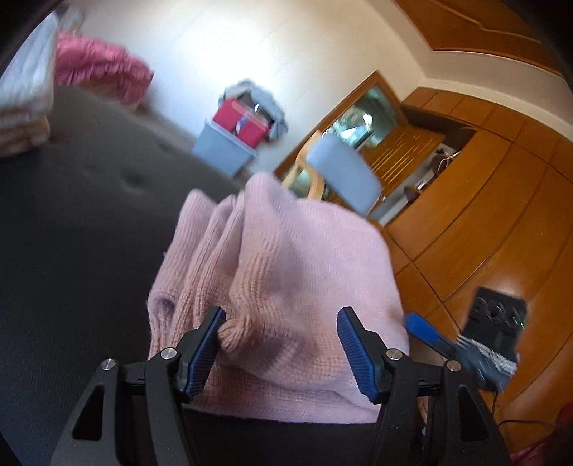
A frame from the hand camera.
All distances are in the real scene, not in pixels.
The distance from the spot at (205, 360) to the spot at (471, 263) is 154.5 cm.
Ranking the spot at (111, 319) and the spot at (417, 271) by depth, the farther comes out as the spot at (417, 271).
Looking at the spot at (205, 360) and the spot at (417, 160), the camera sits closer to the spot at (205, 360).
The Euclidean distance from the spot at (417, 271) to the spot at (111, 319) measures 161.5 cm.
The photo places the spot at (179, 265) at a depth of 13.4 cm.
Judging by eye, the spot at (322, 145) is 93.7 cm from the camera.
